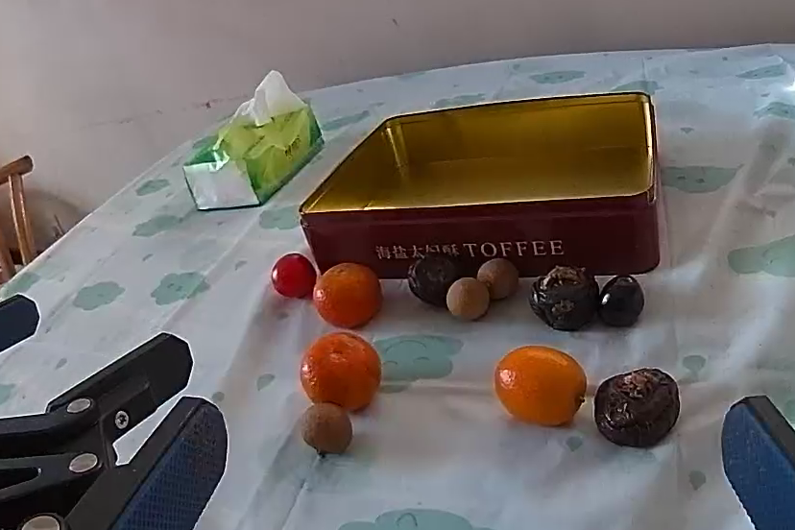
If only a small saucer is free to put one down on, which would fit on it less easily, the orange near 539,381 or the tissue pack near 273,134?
The tissue pack
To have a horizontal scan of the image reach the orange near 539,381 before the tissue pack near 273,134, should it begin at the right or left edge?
Right
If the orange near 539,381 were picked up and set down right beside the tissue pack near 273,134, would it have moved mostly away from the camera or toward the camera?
Away from the camera
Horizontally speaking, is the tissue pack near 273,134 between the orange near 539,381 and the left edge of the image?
Yes
